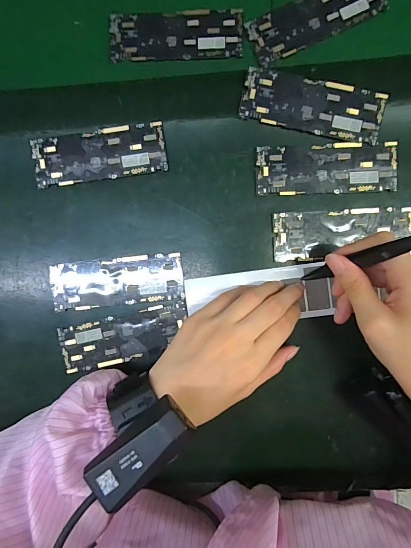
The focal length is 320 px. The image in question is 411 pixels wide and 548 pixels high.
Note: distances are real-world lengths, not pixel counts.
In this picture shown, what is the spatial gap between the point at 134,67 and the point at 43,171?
5.09 inches

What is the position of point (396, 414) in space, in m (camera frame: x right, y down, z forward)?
(0.156, 0.115, 0.261)

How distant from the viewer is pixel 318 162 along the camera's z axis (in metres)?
0.290

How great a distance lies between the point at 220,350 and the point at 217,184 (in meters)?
0.152

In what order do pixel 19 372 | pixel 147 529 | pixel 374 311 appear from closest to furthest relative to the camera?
1. pixel 374 311
2. pixel 147 529
3. pixel 19 372

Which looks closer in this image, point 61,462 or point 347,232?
point 61,462

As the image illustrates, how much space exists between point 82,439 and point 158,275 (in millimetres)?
144

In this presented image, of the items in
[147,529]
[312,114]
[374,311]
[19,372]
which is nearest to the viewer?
[374,311]

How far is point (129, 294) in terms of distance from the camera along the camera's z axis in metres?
0.302

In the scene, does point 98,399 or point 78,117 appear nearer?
point 98,399

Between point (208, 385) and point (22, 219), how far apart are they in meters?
0.233

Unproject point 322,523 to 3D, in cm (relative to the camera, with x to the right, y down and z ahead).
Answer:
(8.1, 17.3, 22.2)

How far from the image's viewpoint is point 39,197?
0.304 m

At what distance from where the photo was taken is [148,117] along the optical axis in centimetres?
29.3

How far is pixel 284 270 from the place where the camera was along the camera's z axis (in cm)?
29.9

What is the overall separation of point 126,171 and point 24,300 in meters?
0.159

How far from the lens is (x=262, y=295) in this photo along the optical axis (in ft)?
0.852

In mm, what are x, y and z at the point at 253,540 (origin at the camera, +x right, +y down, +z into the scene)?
(30, 170, 205)

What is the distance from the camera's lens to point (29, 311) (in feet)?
1.016

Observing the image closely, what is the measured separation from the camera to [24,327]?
0.311 m

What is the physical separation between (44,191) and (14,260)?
0.239 ft

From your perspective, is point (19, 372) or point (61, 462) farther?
point (19, 372)

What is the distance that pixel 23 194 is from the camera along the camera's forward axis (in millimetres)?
305
